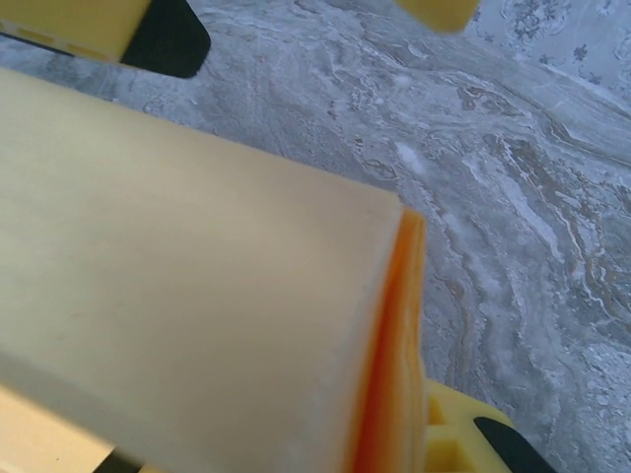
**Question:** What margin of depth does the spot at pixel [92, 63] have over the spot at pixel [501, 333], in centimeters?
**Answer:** Just about 11.8 cm.

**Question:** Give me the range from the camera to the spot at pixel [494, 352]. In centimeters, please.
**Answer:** Roughly 15.3 cm from the viewpoint.

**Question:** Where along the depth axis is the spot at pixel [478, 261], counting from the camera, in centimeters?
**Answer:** Approximately 18.6 cm.

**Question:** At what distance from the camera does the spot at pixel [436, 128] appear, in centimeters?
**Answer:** Looks like 26.8 cm.

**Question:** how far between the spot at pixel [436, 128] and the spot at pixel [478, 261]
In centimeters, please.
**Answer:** The distance is about 12.1 cm.

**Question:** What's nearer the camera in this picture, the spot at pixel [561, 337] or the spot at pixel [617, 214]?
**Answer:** It looks like the spot at pixel [561, 337] is nearer.

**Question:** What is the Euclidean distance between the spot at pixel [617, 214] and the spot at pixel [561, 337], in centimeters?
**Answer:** Somewhere around 11.3 cm.

